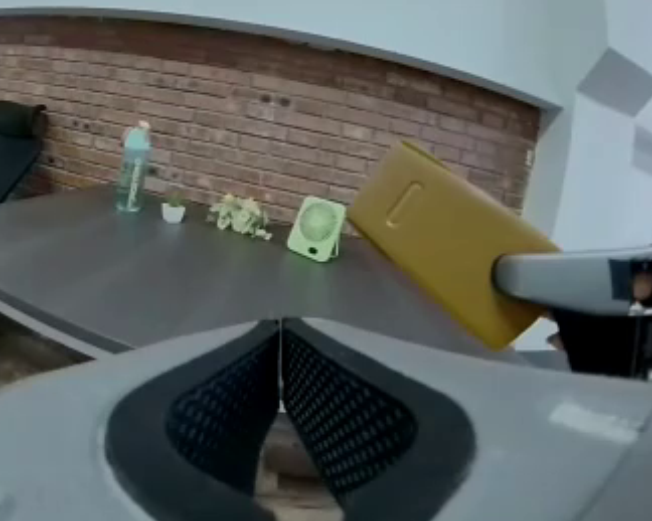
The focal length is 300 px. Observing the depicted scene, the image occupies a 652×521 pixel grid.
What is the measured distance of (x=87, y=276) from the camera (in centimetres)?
44.3

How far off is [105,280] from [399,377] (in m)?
0.540

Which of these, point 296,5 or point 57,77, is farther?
point 57,77

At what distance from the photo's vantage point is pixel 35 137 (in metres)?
0.805

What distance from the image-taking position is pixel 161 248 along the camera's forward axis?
2.129 ft

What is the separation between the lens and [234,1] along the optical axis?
733 mm

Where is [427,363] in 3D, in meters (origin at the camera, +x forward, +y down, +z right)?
(0.091, 0.031, 0.029)

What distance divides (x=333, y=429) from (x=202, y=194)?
1136 millimetres

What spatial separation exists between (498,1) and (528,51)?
0.227 meters

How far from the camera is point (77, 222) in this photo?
2.005ft

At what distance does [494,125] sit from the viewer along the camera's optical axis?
1104 mm

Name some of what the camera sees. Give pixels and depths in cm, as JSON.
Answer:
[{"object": "calculator", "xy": [451, 238], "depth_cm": 20.5}]

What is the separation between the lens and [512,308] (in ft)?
0.620

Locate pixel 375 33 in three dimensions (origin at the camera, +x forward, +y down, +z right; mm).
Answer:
(820, -737, 187)

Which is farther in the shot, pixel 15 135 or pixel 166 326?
pixel 15 135

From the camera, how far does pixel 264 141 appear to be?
41.00 inches

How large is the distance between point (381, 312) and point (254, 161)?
0.733 meters

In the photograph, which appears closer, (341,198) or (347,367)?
(347,367)
